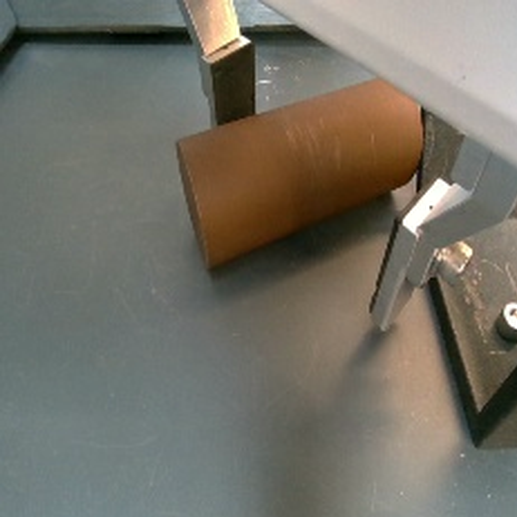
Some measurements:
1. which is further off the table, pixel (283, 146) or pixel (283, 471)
pixel (283, 146)
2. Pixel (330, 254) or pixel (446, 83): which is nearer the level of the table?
pixel (330, 254)
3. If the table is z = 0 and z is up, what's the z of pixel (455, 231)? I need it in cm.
5
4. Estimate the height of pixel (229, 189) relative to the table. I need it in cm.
3
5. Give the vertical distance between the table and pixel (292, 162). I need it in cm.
3
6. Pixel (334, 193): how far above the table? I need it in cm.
2
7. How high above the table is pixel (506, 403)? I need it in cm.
2
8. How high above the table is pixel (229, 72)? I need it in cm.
4
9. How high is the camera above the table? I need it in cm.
12
